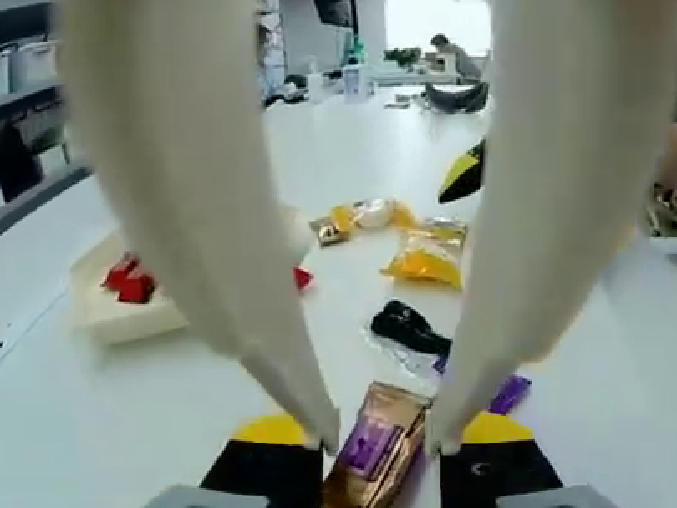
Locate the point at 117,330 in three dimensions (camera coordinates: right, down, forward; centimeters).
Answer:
(-14.4, 4.8, 19.2)

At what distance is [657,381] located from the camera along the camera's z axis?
0.12 metres

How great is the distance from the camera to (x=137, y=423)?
15.3cm

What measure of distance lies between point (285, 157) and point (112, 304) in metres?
0.40

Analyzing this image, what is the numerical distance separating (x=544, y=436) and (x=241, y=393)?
148 millimetres

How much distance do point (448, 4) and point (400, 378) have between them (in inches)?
190.87

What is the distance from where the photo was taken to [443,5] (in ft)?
11.61

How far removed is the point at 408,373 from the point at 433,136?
1.761ft

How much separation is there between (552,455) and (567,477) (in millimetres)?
13

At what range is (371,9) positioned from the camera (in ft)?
12.22

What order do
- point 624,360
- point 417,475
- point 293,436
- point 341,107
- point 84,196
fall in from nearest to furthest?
point 293,436, point 417,475, point 624,360, point 84,196, point 341,107

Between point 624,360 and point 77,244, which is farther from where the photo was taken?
point 77,244

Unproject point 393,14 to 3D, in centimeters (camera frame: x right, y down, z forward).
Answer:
(60.6, -304.0, 369.1)

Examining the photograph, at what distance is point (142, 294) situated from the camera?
0.24 metres

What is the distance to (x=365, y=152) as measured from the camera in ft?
1.77

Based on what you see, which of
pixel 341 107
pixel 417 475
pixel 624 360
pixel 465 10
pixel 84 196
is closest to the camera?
pixel 417 475

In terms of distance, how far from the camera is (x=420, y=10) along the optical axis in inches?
142.19

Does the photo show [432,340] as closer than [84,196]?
Yes

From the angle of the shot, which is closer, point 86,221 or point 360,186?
point 360,186

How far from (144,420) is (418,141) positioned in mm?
567

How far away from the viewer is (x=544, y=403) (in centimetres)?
13.5

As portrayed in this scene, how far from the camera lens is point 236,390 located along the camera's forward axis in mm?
172

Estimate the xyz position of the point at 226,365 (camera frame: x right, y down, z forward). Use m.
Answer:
(-0.065, 0.062, 0.188)
